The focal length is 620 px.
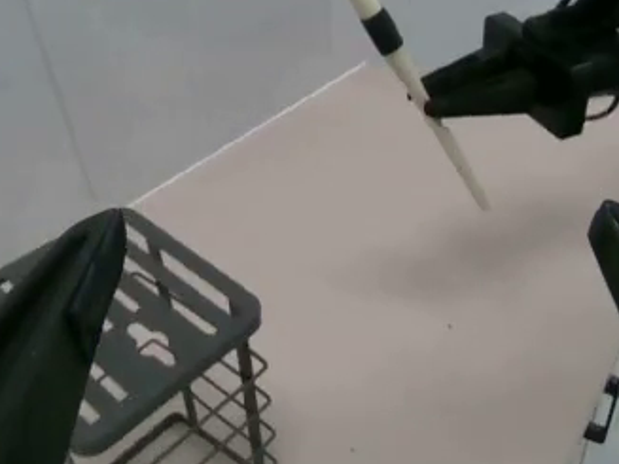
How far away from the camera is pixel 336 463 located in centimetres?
44.0

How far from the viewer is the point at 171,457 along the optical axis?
457 mm

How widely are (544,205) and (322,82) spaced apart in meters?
0.51

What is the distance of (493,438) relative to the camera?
1.461 feet

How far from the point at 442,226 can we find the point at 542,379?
24.5cm

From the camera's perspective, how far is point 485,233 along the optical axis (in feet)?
2.22

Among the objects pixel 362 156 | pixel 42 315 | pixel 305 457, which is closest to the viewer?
pixel 42 315

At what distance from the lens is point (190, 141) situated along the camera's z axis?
2.860 ft

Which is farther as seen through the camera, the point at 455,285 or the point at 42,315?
the point at 455,285

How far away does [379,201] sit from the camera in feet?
2.48

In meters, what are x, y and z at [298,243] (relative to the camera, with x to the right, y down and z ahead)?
(-0.014, 0.014, 0.693)

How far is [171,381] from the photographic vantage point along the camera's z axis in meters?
0.28

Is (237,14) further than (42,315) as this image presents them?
Yes

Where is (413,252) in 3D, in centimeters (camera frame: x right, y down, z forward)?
(11.0, 2.3, 65.7)

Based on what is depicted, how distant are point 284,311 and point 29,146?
337 millimetres

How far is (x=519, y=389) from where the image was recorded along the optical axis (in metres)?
0.48

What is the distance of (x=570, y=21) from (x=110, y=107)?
20.83 inches

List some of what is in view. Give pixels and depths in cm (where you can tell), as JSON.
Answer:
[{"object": "utensil", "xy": [375, 19]}, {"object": "rack", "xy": [159, 324], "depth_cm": 30.3}]
